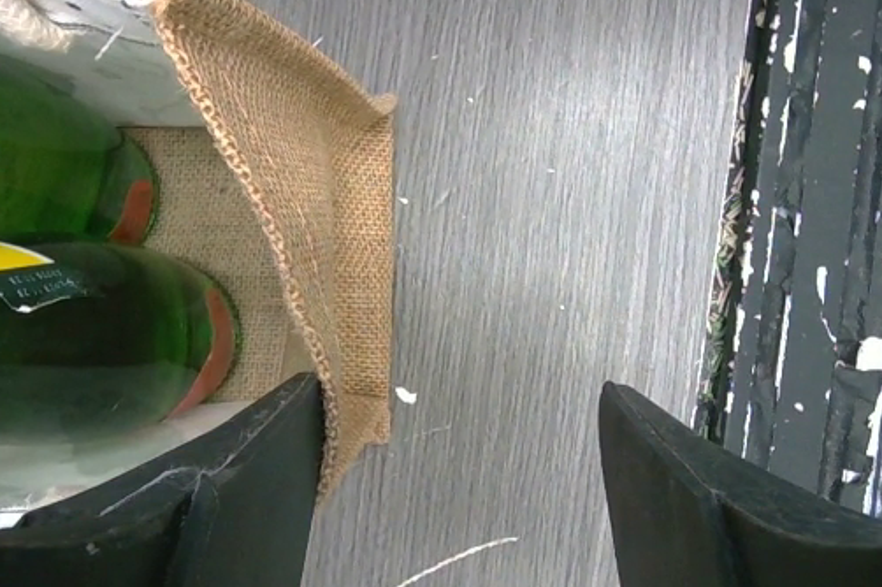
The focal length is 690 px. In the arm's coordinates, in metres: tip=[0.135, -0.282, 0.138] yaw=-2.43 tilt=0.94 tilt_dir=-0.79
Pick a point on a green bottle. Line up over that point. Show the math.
Green bottle: pixel (13, 159)
Going straight down, the gripper lands at: (498, 371)
Gap right in the picture ≈ -0.141 m
Gap up in the picture ≈ 0.065 m
Picture right, in the arm's axes = (cos(yaw), sin(yaw)) = (cos(-2.43), sin(-2.43)) = (-0.757, -0.653)
Picture up, in the arm's axes = (-sin(yaw), cos(yaw)) = (0.653, -0.757)
Move = gap right × picture right + gap up × picture up = -0.141 × (-0.757, -0.653) + 0.065 × (0.653, -0.757) = (0.149, 0.043) m
Goal = tip + move = (0.135, -0.282) + (0.149, 0.043) = (0.284, -0.239) m
Distance to move = √(0.149² + 0.043²) = 0.155 m
Lined up to begin with (within 0.02 m)? 0.155 ≥ 0.02, so no
